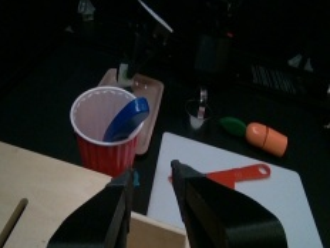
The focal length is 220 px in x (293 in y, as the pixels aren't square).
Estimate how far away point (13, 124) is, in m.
0.384
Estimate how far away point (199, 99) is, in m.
0.399
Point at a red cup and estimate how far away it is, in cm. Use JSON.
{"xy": [107, 157], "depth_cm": 25.7}
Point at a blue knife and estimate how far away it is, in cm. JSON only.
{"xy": [131, 113], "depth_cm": 21.4}
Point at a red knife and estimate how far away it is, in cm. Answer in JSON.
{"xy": [232, 175], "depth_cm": 36.3}
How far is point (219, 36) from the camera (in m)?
0.499
